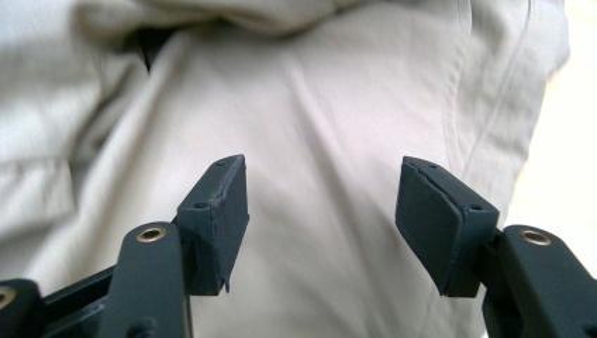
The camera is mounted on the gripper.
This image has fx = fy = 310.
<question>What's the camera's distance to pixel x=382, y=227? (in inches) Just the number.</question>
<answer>4.6</answer>
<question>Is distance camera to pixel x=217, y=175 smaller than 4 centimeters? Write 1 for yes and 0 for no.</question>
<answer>0</answer>
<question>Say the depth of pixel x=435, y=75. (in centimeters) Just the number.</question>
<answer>14.0</answer>
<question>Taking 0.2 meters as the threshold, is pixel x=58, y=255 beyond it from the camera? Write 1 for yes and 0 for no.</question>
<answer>0</answer>
